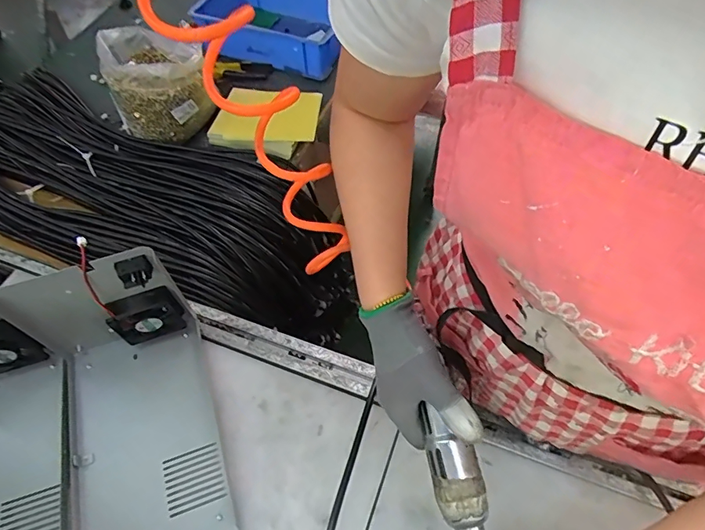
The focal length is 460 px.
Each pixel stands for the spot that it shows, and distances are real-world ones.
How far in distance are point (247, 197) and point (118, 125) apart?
0.300 m

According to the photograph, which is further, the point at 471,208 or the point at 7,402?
the point at 7,402

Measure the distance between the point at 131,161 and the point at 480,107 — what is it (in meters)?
0.665

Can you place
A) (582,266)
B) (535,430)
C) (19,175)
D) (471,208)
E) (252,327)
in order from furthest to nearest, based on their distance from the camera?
(19,175), (252,327), (535,430), (471,208), (582,266)

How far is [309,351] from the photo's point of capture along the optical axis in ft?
1.943

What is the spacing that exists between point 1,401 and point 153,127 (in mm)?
451

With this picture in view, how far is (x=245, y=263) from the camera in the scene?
70.0cm

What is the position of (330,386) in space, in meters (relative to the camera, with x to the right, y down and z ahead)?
(-0.028, 0.152, 0.569)

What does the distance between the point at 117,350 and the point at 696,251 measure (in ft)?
1.964

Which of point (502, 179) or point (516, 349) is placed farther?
point (516, 349)

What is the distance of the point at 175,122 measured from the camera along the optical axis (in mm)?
763

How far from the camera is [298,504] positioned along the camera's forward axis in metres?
0.501

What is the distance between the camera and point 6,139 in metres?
0.700

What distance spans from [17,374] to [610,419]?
0.638 m

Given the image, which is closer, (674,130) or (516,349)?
(674,130)

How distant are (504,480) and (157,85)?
739 mm

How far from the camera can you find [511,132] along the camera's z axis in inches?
8.30

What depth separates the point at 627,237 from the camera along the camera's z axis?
20.0 cm

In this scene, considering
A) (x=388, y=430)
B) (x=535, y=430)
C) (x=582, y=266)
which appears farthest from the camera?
(x=388, y=430)

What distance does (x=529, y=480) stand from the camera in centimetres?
51.5

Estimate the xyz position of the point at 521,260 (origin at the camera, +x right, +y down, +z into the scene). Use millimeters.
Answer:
(87, -2, 235)

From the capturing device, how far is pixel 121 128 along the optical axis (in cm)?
78.8

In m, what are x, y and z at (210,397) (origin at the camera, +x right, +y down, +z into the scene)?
(-0.173, 0.162, 0.555)
